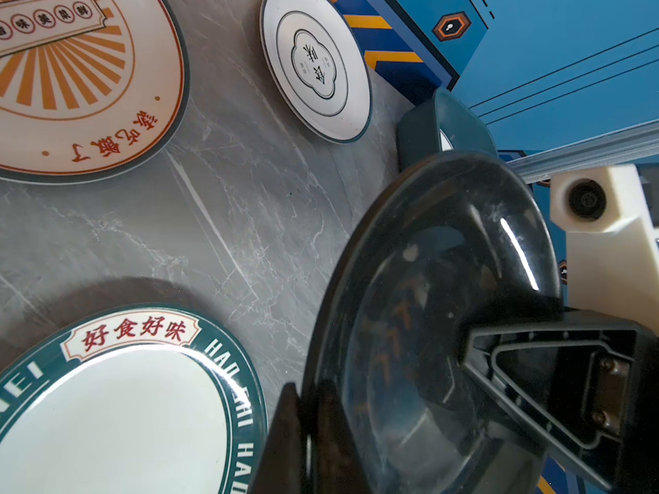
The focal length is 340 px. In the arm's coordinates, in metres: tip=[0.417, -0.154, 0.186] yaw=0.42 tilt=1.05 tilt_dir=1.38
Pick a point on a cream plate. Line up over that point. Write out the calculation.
Cream plate: pixel (312, 54)
Spot straight below the gripper: (117, 363)
Offset right in the picture: about 0.157 m
Offset up in the picture: about 0.303 m
Picture right, in the arm's axes = (cos(yaw), sin(yaw)) = (cos(0.42), sin(0.42)) = (0.913, 0.408)
Picture up, in the arm's axes = (-sin(yaw), cos(yaw)) = (-0.408, 0.913)
Move = offset right * picture right + offset up * picture up = 0.157 * (0.913, 0.408) + 0.303 * (-0.408, 0.913) = (0.020, 0.341) m
Goal = tip + move = (0.417, -0.154) + (0.020, 0.341) = (0.437, 0.187) m
Distance to move = sqrt(0.020^2 + 0.341^2) = 0.342 m
Lined up to begin with (within 0.02 m)? 0.342 >= 0.02, so no
